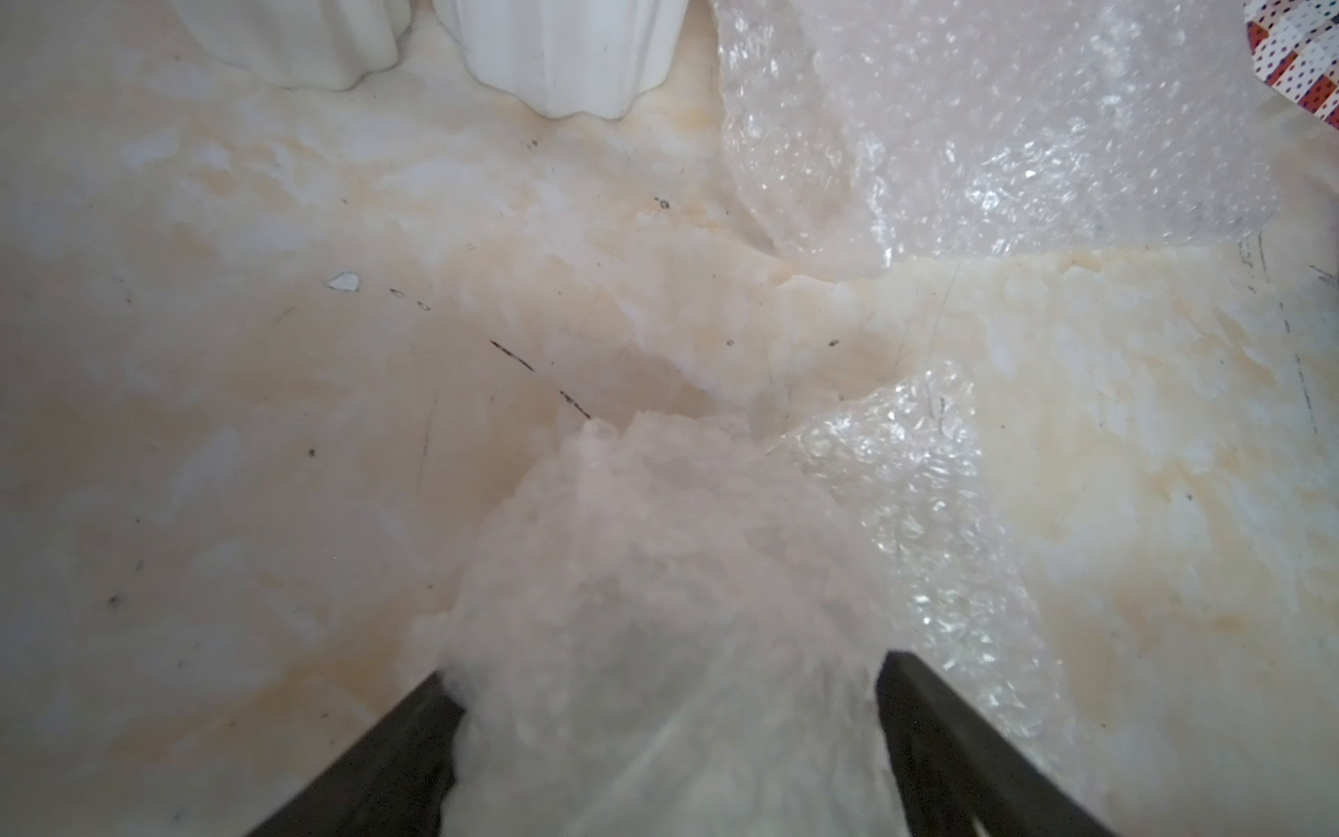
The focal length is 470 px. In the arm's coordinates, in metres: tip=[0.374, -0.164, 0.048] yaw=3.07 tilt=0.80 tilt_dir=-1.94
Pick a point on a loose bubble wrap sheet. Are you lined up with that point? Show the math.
Loose bubble wrap sheet: at (1014, 131)
Where the gripper would land, going straight down: (637, 648)
Error right in the picture ≈ 0.110 m
Error up in the picture ≈ 0.146 m
Picture right, in the arm's axes = (cos(yaw), sin(yaw)) = (cos(3.07), sin(3.07)) = (-0.997, 0.072)
Picture up, in the arm's axes = (-sin(yaw), cos(yaw)) = (-0.072, -0.997)
Move = error right × picture right + error up × picture up = 0.110 × (-0.997, 0.072) + 0.146 × (-0.072, -0.997) = (-0.120, -0.138) m
Target = tip + move = (0.374, -0.164) + (-0.120, -0.138) = (0.254, -0.302) m
Distance to move = √((-0.120)² + (-0.138)²) = 0.183 m
Lined up (within 0.02 m)? 0.183 ≥ 0.02, so no
